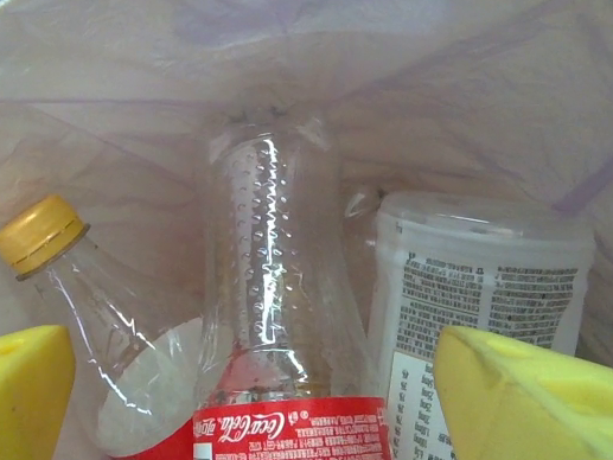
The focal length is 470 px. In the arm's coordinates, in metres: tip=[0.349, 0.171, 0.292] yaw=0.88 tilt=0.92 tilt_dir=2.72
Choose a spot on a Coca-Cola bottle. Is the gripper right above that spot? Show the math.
Coca-Cola bottle: at (291, 397)
Spot straight below the gripper: (312, 362)
Error right in the picture ≈ -0.005 m
Error up in the picture ≈ -0.010 m
Picture right, in the arm's axes = (cos(yaw), sin(yaw)) = (cos(0.88), sin(0.88)) = (0.637, 0.771)
Picture up, in the arm's axes = (-sin(yaw), cos(yaw)) = (-0.771, 0.637)
Move = error right × picture right + error up × picture up = -0.005 × (0.637, 0.771) + (-0.010) × (-0.771, 0.637) = (0.005, -0.010) m
Goal = tip + move = (0.349, 0.171) + (0.005, -0.010) = (0.354, 0.161) m
Distance to move = √(0.005² + (-0.010)²) = 0.011 m
Lined up (within 0.02 m)? 0.011 < 0.02, so yes
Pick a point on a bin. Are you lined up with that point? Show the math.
Bin: at (454, 29)
Spot straight below the gripper: (312, 362)
Error right in the picture ≈ 0.051 m
Error up in the picture ≈ 0.078 m
Picture right, in the arm's axes = (cos(yaw), sin(yaw)) = (cos(0.88), sin(0.88)) = (0.637, 0.771)
Picture up, in the arm's axes = (-sin(yaw), cos(yaw)) = (-0.771, 0.637)
Move = error right × picture right + error up × picture up = 0.051 × (0.637, 0.771) + 0.078 × (-0.771, 0.637) = (-0.028, 0.089) m
Goal = tip + move = (0.349, 0.171) + (-0.028, 0.089) = (0.321, 0.260) m
Distance to move = √((-0.028)² + 0.089²) = 0.093 m
Lined up (within 0.02 m)? 0.093 ≥ 0.02, so no
